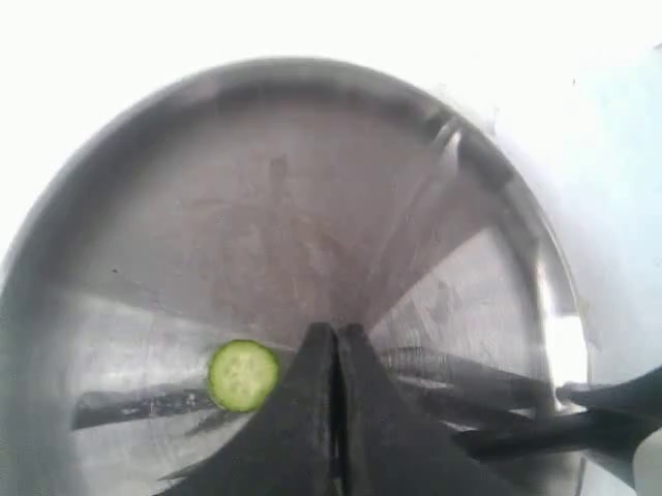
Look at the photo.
the depth at the plate located at column 260, row 186? (Unit: mm)
=> 218 mm
What's the camera's distance to the spot at pixel column 331, row 55? (Unit: mm)
=> 250 mm
Is it more than 88 mm from the camera to the spot at pixel column 82, row 36? Answer yes or no.
=> yes
What's the z-distance of the spot at pixel column 136, row 173 from the camera? (Unit: mm)
=> 200 mm
How far back from the lens is the spot at pixel column 532, row 152? (Unit: mm)
=> 291 mm
